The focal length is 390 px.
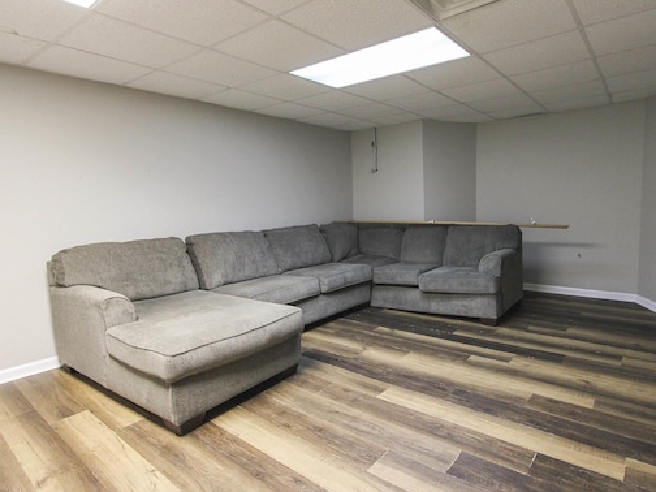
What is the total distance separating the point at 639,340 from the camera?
9.76 ft

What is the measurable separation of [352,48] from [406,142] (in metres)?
2.49

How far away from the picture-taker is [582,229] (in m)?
4.40

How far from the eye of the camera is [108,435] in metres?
2.15

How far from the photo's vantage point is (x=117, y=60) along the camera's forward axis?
2.73m

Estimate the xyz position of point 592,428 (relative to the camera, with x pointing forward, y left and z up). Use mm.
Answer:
(1881, -1361, -939)

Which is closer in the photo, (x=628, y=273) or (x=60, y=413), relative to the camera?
(x=60, y=413)

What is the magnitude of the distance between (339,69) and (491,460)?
111 inches

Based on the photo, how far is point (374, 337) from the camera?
339 centimetres

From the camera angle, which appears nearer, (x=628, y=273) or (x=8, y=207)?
(x=8, y=207)

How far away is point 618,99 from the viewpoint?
12.6ft

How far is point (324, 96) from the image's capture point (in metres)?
3.69

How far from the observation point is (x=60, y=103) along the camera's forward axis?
307 cm

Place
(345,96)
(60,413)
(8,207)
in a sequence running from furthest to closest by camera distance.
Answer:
(345,96) → (8,207) → (60,413)

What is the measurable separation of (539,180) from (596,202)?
0.70 m

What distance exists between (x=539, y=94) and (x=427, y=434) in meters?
3.35

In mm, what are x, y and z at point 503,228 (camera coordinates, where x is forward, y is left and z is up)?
(3988, -1876, 187)

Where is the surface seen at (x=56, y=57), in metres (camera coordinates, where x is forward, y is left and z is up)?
(2.69, 1.76, 1.23)

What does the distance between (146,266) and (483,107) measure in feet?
12.1

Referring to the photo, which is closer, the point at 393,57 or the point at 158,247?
the point at 393,57

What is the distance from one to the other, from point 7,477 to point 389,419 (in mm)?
1793

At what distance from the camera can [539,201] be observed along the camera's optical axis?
472cm

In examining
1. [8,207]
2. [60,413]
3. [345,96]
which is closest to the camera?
[60,413]
